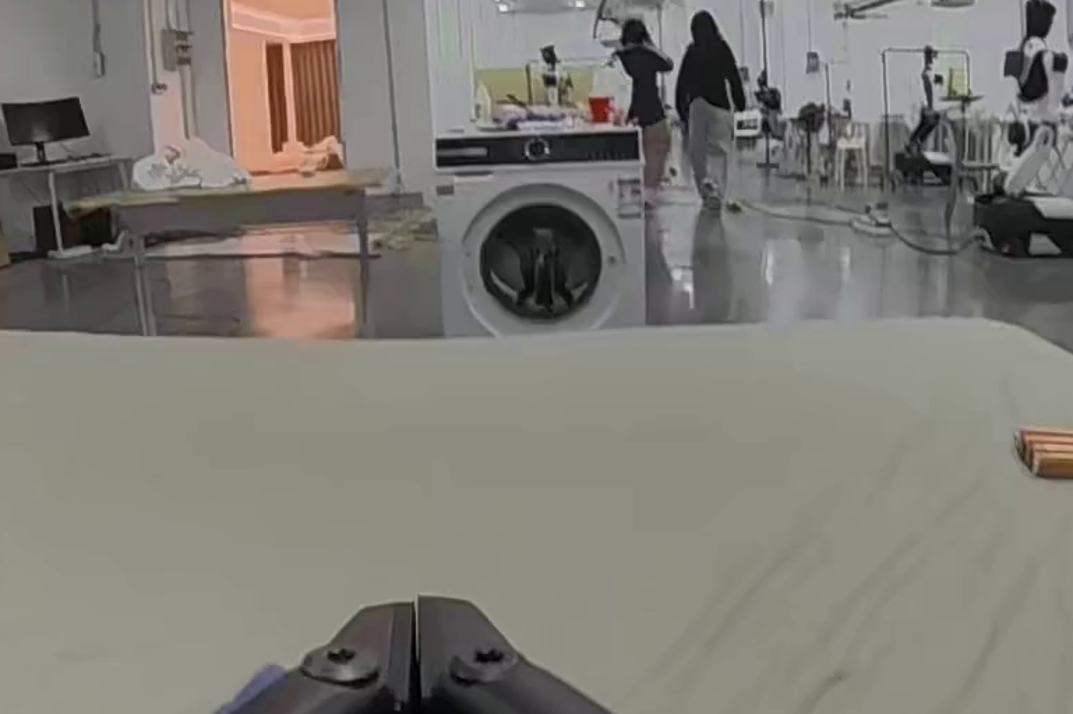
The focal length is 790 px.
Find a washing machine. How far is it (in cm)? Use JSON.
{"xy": [539, 222], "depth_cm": 230.1}
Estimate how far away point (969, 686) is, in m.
0.364
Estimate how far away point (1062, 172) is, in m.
4.069
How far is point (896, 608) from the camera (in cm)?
45.5
